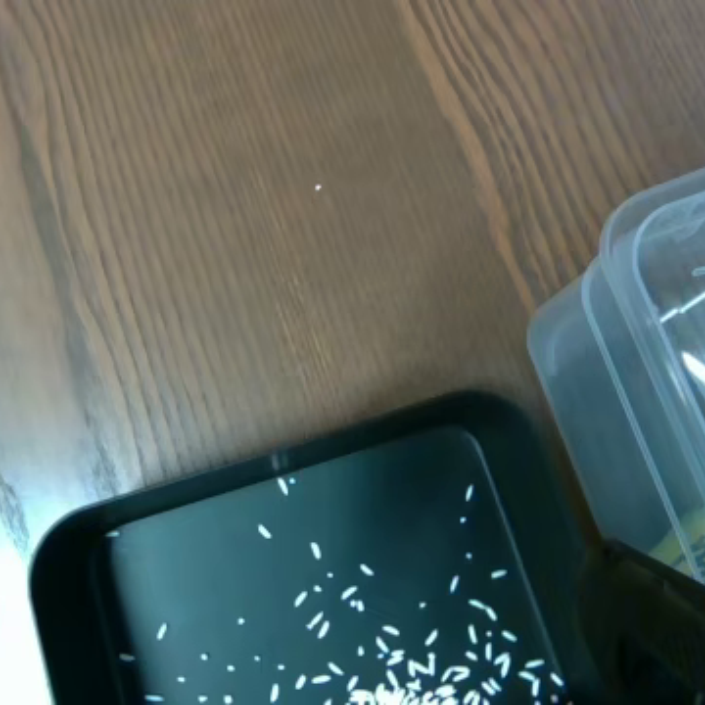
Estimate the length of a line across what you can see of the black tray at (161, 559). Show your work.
True size ~ 20.4 cm
Edge pixels: (37, 551), (584, 546)
Size in the image = sqrt((584 - 37)**2 + (551 - 546)**2) = 547 px
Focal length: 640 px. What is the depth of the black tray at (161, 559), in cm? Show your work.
Distance = focal length * true size / size in the image = 640 * 20.4 / 547 = 23.9 cm
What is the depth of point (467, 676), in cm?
24.9
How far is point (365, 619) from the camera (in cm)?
25.3
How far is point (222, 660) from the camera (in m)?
0.250
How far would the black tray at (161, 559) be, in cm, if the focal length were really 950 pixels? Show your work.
Distance = focal length * true size / size in the image = 950 * 20.4 / 547 = 35.4 cm
